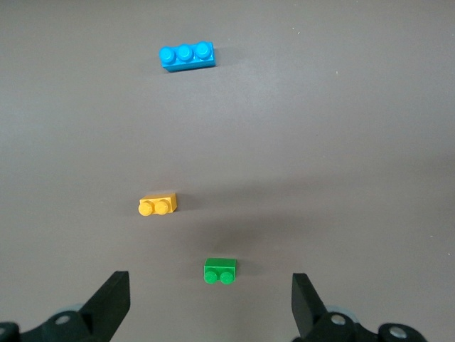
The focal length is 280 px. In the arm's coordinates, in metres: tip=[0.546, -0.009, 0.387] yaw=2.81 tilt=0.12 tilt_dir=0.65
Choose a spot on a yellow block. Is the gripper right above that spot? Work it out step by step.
Yellow block: pixel (161, 204)
Going straight down, the gripper lands at: (237, 168)
Gap right in the picture ≈ -0.142 m
Gap up in the picture ≈ -0.060 m
Picture right, in the arm's axes = (cos(yaw), sin(yaw)) = (cos(2.81), sin(2.81)) = (-0.946, 0.326)
Picture up, in the arm's axes = (-sin(yaw), cos(yaw)) = (-0.326, -0.946)
Move = gap right * picture right + gap up * picture up = -0.142 * (-0.946, 0.326) + (-0.060) * (-0.326, -0.946) = (0.154, 0.010) m
Goal = tip + move = (0.546, -0.009) + (0.154, 0.010) = (0.700, 0.001) m
Distance to move = sqrt(0.154^2 + 0.010^2) = 0.154 m
Lined up (within 0.02 m)? 0.154 >= 0.02, so no
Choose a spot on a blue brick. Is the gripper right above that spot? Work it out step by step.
Blue brick: pixel (183, 57)
Going straight down, the gripper lands at: (237, 168)
Gap right in the picture ≈ -0.088 m
Gap up in the picture ≈ 0.203 m
Picture right, in the arm's axes = (cos(yaw), sin(yaw)) = (cos(2.81), sin(2.81)) = (-0.946, 0.326)
Picture up, in the arm's axes = (-sin(yaw), cos(yaw)) = (-0.326, -0.946)
Move = gap right * picture right + gap up * picture up = -0.088 * (-0.946, 0.326) + 0.203 * (-0.326, -0.946) = (0.017, -0.221) m
Goal = tip + move = (0.546, -0.009) + (0.017, -0.221) = (0.563, -0.230) m
Distance to move = sqrt(0.017^2 + (-0.221)^2) = 0.222 m
Lined up (within 0.02 m)? 0.222 >= 0.02, so no
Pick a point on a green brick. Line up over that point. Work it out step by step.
Green brick: pixel (218, 268)
Going straight down, the gripper lands at: (237, 168)
Gap right in the picture ≈ -0.040 m
Gap up in the picture ≈ -0.196 m
Picture right, in the arm's axes = (cos(yaw), sin(yaw)) = (cos(2.81), sin(2.81)) = (-0.946, 0.326)
Picture up, in the arm's axes = (-sin(yaw), cos(yaw)) = (-0.326, -0.946)
Move = gap right * picture right + gap up * picture up = -0.040 * (-0.946, 0.326) + (-0.196) * (-0.326, -0.946) = (0.102, 0.172) m
Goal = tip + move = (0.546, -0.009) + (0.102, 0.172) = (0.648, 0.163) m
Distance to move = sqrt(0.102^2 + 0.172^2) = 0.200 m
Already lined up (within 0.02 m)? 0.200 >= 0.02, so no
